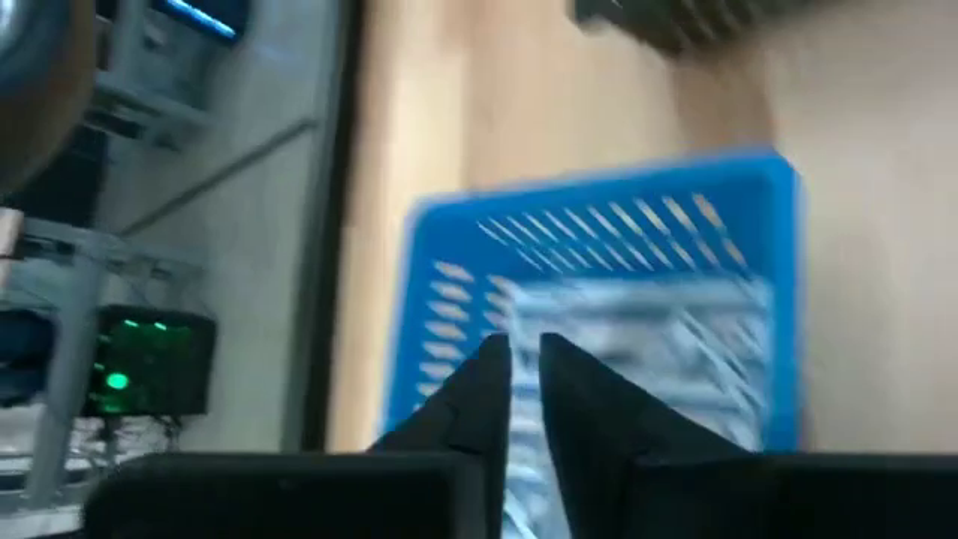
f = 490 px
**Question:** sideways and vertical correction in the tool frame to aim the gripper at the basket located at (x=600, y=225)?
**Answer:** In the gripper frame, pointing the fingers straight at the basket located at (x=600, y=225) calls for a shift of 2.3 cm right and 2.2 cm up.

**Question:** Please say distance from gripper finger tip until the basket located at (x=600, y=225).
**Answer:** The gap from the gripper tips to the basket located at (x=600, y=225) is around 4.8 cm.

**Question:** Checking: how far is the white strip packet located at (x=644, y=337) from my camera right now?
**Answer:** From the viewpoint of this photo, the white strip packet located at (x=644, y=337) is 15.3 cm away.

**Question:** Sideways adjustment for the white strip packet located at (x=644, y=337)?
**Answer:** Taken left-right from the claw, the white strip packet located at (x=644, y=337) is located 4.1 cm right.

